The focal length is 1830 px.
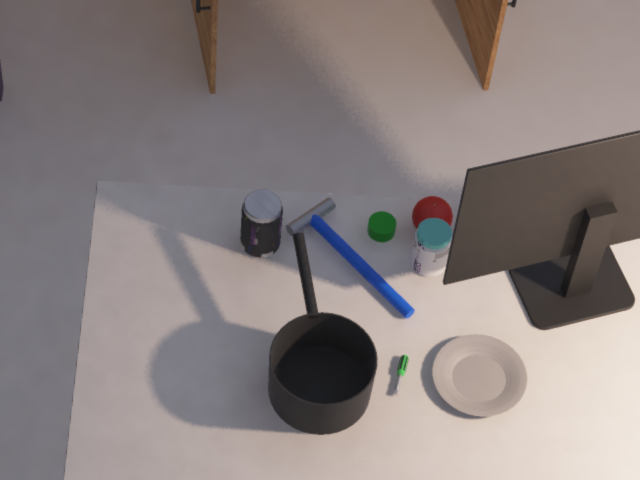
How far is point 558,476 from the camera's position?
11.111 ft

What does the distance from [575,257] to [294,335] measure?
0.557 metres

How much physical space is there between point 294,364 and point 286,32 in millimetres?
1668

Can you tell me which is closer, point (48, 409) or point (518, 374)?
point (518, 374)

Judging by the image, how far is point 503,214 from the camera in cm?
332.5

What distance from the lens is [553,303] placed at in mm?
3595

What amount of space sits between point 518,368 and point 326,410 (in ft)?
1.349

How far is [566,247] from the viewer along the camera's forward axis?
3.496 m

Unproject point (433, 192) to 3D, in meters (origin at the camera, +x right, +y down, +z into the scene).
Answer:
(0.289, -0.121, 4.670)

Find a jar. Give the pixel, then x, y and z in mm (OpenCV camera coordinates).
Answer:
(431,247), at (215, 14, 3540)

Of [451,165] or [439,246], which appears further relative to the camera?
[451,165]

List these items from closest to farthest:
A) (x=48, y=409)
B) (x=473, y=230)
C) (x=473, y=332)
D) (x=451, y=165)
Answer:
(x=473, y=230) → (x=473, y=332) → (x=48, y=409) → (x=451, y=165)

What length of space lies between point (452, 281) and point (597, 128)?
1.492 metres

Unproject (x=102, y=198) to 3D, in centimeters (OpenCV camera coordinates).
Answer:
(-43.7, -8.3, 368.1)

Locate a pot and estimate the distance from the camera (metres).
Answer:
(320, 365), 3.485 metres

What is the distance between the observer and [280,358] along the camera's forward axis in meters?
3.476

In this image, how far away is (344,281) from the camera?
11.825 feet

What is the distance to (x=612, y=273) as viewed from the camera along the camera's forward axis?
11.960 feet

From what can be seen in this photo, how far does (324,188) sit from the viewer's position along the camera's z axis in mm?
4655
